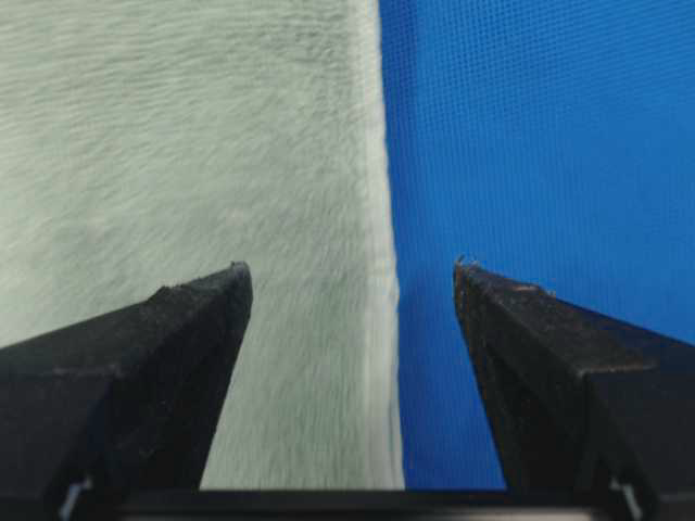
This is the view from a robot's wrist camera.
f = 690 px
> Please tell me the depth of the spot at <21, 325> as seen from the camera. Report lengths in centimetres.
About 19.8 centimetres
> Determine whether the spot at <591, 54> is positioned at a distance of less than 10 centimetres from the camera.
Nope
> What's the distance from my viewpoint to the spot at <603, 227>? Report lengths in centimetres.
About 17.9 centimetres
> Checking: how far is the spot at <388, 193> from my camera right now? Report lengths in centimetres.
About 18.8 centimetres
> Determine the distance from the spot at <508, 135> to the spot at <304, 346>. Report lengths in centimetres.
About 8.1 centimetres
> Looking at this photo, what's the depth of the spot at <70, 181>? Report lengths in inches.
About 7.5 inches
